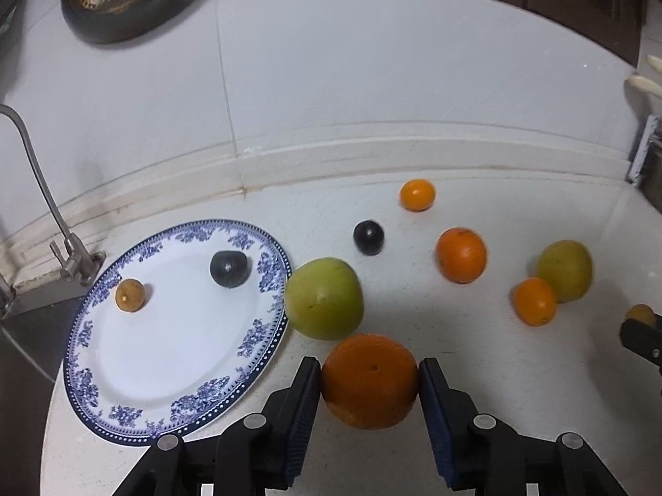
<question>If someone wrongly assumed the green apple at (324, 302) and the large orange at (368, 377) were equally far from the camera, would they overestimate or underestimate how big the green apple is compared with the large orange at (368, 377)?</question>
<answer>underestimate</answer>
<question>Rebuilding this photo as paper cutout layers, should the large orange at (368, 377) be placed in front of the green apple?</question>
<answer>yes</answer>
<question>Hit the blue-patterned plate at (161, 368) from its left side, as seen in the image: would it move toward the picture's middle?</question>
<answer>yes</answer>
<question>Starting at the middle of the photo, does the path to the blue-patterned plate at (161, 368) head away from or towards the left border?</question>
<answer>towards</answer>
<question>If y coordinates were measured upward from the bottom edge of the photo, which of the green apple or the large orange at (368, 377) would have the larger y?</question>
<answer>the green apple</answer>
